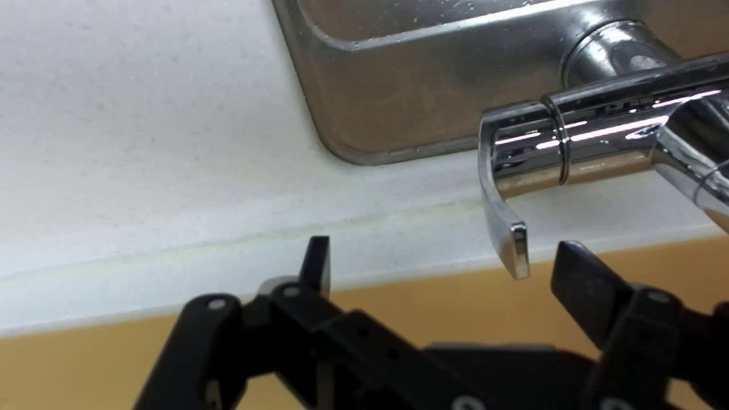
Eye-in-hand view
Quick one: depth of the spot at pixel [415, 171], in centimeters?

About 31 centimeters

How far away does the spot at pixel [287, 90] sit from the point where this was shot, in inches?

About 10 inches

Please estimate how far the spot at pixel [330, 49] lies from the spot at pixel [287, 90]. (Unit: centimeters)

About 3 centimeters

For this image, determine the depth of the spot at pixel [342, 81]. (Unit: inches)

About 10 inches

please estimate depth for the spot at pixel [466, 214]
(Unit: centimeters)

About 32 centimeters

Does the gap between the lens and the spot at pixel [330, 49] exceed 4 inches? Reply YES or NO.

YES

